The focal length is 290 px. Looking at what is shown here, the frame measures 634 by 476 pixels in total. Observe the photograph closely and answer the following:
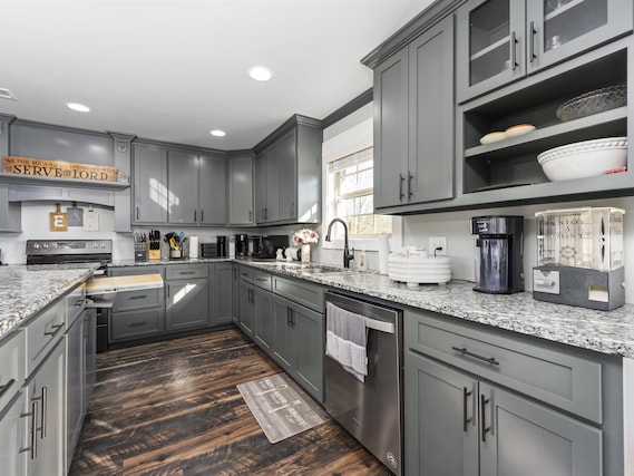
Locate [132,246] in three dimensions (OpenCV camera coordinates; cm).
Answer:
(-256, 12, 393)

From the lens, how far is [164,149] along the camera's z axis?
390 cm

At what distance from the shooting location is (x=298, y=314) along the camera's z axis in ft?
7.60

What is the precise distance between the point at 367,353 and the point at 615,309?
1052mm

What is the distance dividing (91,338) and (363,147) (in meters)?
2.63

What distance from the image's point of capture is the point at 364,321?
1574mm

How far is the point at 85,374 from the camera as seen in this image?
6.10 feet

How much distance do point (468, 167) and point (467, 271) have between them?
0.66 meters

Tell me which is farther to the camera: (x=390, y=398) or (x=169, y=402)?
(x=169, y=402)

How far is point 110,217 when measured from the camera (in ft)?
12.4

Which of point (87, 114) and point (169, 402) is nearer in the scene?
point (169, 402)

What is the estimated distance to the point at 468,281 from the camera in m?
1.83

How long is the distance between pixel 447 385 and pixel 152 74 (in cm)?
291

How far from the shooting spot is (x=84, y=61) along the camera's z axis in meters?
2.12

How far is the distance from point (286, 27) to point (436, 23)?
887 millimetres

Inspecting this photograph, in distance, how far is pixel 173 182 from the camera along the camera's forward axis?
397 cm

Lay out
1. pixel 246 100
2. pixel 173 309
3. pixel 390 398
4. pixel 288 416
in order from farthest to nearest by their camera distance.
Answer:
pixel 173 309, pixel 246 100, pixel 288 416, pixel 390 398

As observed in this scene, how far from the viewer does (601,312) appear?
1.08m

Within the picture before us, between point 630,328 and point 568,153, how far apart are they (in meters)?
0.67

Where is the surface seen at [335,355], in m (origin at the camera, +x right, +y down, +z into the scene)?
(0.12, 0.73, 1.79)

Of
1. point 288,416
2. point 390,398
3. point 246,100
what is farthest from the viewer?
point 246,100

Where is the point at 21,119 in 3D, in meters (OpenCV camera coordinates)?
(-3.24, -1.29, 3.09)

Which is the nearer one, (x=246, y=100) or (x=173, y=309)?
(x=246, y=100)
